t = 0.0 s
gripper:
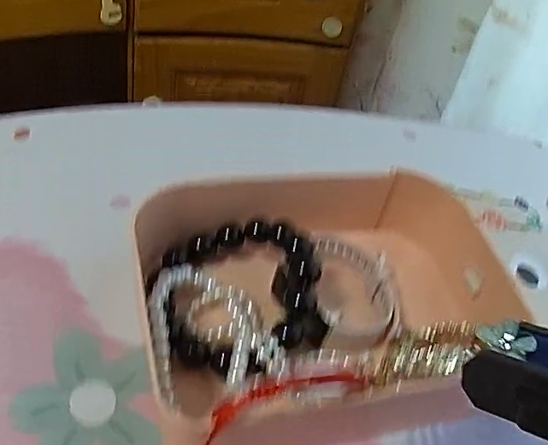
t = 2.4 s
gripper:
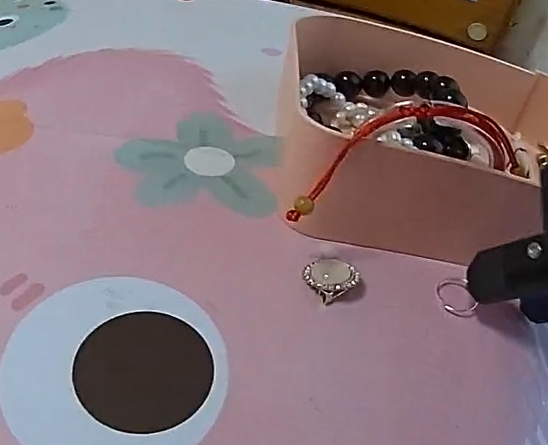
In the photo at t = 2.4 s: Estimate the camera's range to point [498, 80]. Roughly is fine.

28 cm

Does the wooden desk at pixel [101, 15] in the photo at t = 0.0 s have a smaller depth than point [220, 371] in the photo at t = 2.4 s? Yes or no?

No

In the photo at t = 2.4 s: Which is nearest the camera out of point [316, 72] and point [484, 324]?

Point [484, 324]

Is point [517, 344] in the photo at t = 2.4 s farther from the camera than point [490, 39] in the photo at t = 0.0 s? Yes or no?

No

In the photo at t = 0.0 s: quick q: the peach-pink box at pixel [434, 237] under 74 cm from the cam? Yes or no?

Yes

